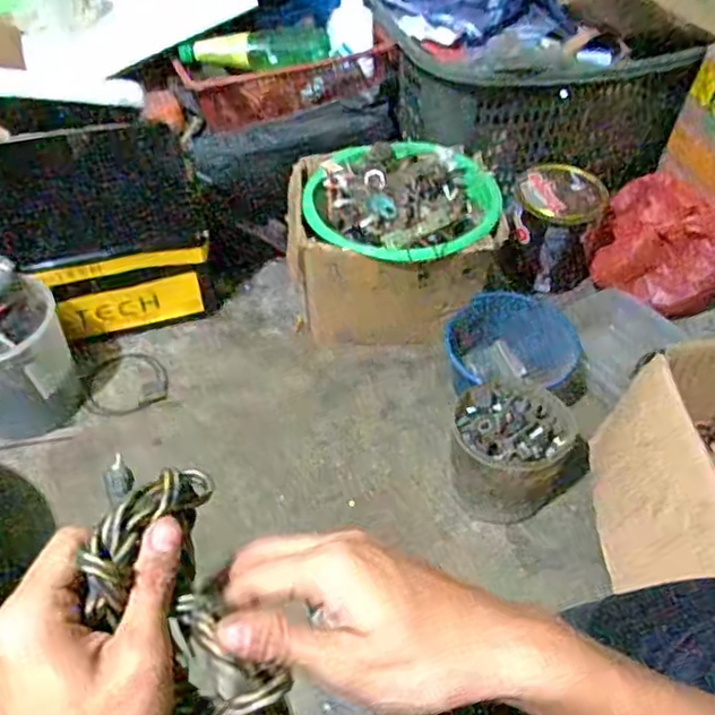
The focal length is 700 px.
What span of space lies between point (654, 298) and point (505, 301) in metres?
0.280

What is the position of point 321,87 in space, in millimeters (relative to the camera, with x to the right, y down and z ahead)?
(-55, -423, 1134)

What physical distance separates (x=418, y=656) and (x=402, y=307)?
804 millimetres

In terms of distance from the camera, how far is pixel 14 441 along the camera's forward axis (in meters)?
0.966

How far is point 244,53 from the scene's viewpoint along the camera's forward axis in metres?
1.087

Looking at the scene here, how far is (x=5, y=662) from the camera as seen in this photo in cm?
26.0

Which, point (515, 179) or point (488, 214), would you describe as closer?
point (488, 214)

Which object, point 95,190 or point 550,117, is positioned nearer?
point 95,190

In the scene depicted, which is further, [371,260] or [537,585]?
[371,260]

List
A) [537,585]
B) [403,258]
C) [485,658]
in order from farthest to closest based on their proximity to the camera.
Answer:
[403,258] > [537,585] > [485,658]

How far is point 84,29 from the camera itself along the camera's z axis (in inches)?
40.44

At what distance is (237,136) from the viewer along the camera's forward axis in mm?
1116

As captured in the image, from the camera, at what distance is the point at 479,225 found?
3.191ft

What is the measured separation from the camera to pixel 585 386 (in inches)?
40.17

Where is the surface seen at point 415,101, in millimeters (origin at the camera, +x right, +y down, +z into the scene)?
(94, -407, 1140)

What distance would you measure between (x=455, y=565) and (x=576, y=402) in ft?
1.057

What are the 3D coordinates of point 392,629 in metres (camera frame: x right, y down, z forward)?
(0.014, 0.111, 0.279)

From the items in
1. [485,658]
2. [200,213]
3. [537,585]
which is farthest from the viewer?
[200,213]

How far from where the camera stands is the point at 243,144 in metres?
1.122

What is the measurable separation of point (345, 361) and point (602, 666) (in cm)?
81.9

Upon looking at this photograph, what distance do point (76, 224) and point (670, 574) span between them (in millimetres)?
864

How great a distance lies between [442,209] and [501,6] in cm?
43.5

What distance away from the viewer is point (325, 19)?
3.665ft
